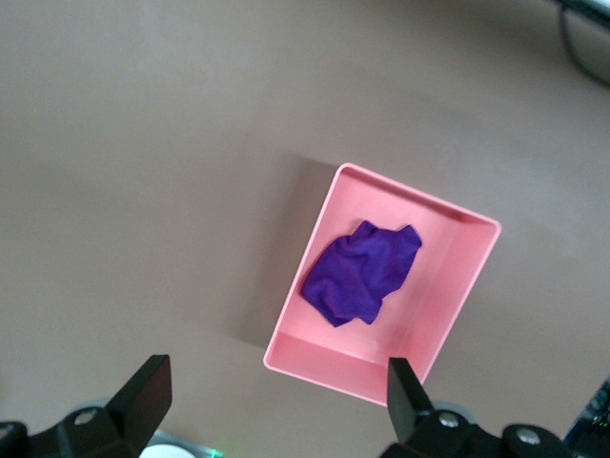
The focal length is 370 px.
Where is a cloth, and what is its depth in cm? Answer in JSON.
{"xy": [362, 272], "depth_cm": 57.7}
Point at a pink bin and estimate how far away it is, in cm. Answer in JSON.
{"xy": [324, 368], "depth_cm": 58.5}
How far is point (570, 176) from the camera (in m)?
0.585
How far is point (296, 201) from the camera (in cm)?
59.0
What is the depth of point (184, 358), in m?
0.649
